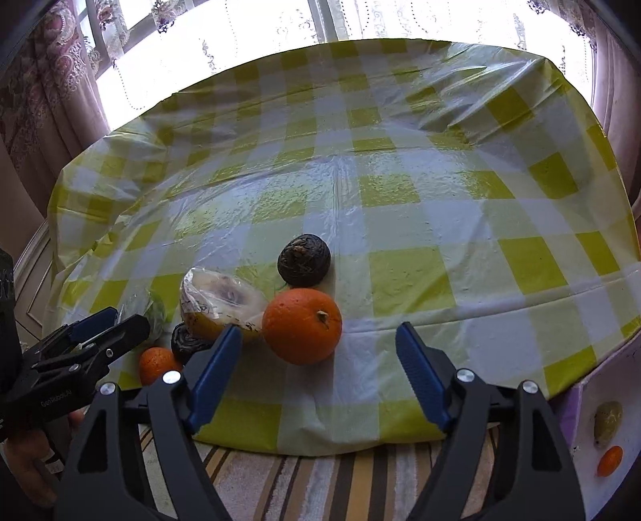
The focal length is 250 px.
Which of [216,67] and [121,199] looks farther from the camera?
[216,67]

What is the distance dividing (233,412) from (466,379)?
133 mm

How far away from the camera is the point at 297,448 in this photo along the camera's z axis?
110 millimetres

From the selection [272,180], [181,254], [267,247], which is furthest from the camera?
[272,180]

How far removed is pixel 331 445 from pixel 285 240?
0.166 metres

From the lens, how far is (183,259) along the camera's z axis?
9.32 inches

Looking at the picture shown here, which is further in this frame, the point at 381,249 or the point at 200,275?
the point at 381,249

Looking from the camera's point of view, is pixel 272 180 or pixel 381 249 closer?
pixel 381 249

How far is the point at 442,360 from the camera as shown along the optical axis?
8.0cm

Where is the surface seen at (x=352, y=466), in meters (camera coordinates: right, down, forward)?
(0.018, 0.113, 0.103)

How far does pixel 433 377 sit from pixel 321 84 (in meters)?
0.535

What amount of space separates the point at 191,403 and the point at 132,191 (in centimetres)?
53.9

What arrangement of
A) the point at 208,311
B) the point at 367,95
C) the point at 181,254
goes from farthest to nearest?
the point at 367,95 → the point at 181,254 → the point at 208,311

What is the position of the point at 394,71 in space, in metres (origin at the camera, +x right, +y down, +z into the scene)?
(0.151, -0.392, 0.373)

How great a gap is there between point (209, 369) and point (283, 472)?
0.278 feet

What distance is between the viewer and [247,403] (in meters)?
0.132

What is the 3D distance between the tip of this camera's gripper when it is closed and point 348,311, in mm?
36

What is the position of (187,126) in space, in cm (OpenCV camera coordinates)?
(-31.0, -32.3, 45.4)

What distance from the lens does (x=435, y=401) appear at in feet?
0.220

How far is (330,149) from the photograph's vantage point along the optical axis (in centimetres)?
31.9

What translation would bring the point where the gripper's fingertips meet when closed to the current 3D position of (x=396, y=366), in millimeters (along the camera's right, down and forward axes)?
(43, 23, 0)

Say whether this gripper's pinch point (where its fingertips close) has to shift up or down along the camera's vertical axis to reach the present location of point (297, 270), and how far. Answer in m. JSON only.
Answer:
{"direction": "up", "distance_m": 0.032}

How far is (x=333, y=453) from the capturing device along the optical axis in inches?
4.22

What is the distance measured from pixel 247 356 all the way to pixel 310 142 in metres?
0.318

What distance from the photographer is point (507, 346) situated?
0.116 m

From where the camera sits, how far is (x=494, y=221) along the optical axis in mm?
180

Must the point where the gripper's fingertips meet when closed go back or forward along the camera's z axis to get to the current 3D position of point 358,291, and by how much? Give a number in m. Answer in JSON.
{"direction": "forward", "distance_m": 0.039}
